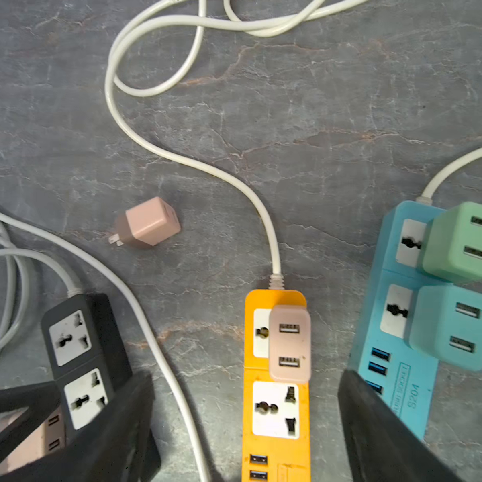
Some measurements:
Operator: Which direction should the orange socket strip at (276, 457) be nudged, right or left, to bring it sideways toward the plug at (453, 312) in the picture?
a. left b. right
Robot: b
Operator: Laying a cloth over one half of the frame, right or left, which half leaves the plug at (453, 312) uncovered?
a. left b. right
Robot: a
